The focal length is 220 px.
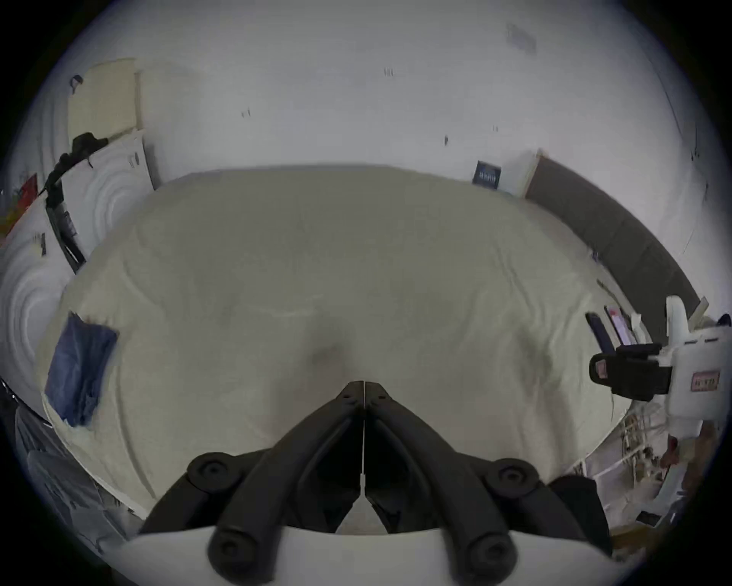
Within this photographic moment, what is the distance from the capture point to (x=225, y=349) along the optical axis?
9.13 inches

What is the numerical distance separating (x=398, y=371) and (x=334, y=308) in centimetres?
12.3

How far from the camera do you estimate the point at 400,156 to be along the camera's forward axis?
93.3 centimetres

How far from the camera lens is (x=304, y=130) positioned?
31.32 inches

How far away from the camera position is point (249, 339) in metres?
0.248

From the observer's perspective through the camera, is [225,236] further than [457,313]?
Yes

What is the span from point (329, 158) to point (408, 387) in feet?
3.451

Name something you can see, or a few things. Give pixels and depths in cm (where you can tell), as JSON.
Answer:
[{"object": "pale green bed sheet", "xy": [316, 258], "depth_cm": 36.7}, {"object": "blue cloth", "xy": [80, 368]}]

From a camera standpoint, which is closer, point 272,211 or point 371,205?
point 272,211

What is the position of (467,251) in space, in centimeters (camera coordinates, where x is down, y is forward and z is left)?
(-9.7, 44.8, -22.8)

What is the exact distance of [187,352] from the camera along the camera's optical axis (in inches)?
8.46

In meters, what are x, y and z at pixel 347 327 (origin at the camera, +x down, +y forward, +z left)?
(0.044, 0.283, 0.026)

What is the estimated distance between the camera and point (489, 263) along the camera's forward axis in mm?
429

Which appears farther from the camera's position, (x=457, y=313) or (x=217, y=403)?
(x=457, y=313)

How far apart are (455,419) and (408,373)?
8.1cm

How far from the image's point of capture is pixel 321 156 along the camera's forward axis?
0.903 m

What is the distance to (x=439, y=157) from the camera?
941 mm

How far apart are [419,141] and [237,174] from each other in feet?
2.810
